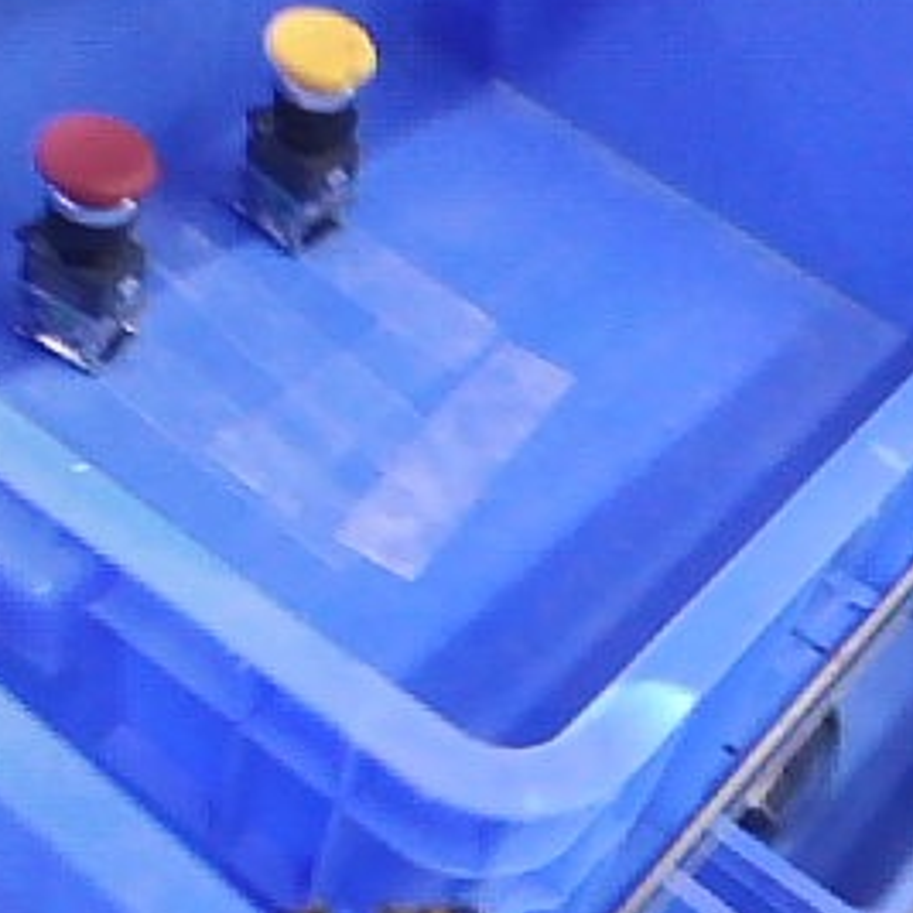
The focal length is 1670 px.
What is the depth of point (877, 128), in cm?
62.8
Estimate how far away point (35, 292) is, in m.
0.564
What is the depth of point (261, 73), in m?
0.653
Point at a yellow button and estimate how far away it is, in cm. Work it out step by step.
Position in the image: (316, 49)
Opposite edges: (268, 51), (374, 51)
Apparent span = 374 - 268 = 106 px
True span: about 3.8 cm
Depth = focal length * true span / apparent span = 1670 * 3.8 / 106 = 59.9 cm
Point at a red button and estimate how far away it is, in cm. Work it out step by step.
Position in the image: (97, 162)
Opposite edges: (35, 160), (155, 160)
Apparent span = 155 - 35 = 120 px
True span: about 3.7 cm
Depth = focal length * true span / apparent span = 1670 * 3.7 / 120 = 51.5 cm
